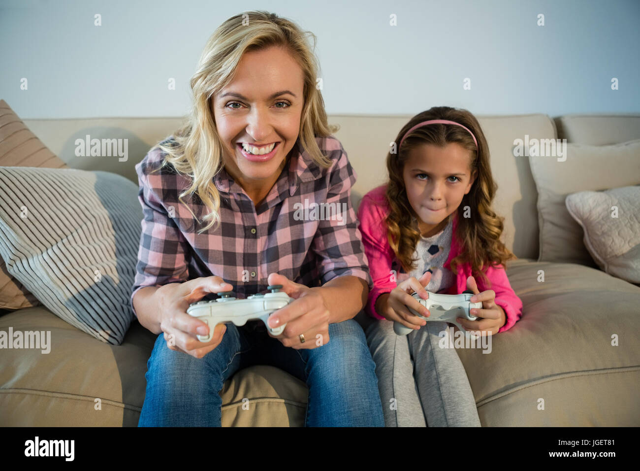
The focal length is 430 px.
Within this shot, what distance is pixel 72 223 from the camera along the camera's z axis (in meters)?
1.02

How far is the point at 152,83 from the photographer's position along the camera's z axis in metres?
1.64

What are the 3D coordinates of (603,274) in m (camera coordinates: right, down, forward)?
(0.85, 0.12, 1.29)

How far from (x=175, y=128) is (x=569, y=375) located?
134 cm

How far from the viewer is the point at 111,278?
3.35 ft

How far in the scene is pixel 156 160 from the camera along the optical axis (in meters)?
0.95

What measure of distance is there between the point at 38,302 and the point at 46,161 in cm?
41

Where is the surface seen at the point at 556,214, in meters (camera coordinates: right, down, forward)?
(0.78, -0.07, 1.42)

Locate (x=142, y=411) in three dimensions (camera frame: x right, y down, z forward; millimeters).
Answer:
(-323, 320, 784)

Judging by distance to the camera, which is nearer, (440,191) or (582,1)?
(440,191)

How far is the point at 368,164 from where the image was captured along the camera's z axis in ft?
4.70

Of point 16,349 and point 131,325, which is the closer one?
point 16,349

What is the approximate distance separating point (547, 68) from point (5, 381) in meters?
1.99

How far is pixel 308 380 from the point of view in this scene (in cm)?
89

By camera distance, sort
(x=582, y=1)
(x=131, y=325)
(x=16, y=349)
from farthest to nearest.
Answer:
(x=582, y=1) → (x=131, y=325) → (x=16, y=349)

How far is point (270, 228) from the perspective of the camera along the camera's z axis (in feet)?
3.31

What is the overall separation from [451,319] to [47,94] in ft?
5.56

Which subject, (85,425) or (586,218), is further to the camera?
(586,218)

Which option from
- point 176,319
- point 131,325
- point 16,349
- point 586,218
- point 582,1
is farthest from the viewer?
point 582,1

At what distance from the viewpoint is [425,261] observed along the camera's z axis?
1.18 meters

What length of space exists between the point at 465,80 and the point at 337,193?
0.98m

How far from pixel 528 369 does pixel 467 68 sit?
1227mm

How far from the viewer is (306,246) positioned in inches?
39.9
